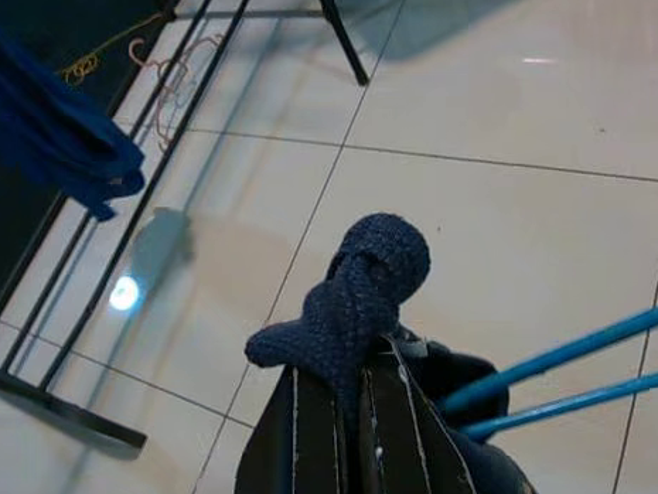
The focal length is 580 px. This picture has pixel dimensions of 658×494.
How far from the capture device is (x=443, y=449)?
0.075 m

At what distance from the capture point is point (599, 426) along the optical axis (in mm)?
794

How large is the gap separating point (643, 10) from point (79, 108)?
101.4 cm

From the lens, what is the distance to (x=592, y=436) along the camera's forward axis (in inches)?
31.12

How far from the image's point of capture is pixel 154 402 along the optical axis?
1018 mm

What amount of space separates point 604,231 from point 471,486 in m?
0.954

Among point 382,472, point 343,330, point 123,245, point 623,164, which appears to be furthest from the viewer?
point 123,245

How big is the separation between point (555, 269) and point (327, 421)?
3.004 ft

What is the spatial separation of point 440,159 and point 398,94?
0.612 ft

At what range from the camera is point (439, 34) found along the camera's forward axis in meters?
1.217

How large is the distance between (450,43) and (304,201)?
0.441 m

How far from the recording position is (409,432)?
0.075 meters

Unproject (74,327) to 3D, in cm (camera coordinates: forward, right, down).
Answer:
(114.0, -52.0, 16.5)

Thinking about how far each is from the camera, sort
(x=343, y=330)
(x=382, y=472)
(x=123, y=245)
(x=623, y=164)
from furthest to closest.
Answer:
(x=123, y=245), (x=623, y=164), (x=343, y=330), (x=382, y=472)

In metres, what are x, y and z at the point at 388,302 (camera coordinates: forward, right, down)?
(0.093, 0.009, 0.009)

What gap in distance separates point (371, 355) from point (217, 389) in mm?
956

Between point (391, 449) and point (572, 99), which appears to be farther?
point (572, 99)

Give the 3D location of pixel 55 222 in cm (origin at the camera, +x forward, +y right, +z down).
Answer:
(134.7, -65.5, -5.7)

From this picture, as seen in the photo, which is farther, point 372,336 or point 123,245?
point 123,245

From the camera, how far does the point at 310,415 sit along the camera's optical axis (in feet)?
0.255

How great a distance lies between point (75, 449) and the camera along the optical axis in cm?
103.8

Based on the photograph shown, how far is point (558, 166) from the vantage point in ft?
3.289

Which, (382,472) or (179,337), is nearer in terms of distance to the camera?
(382,472)
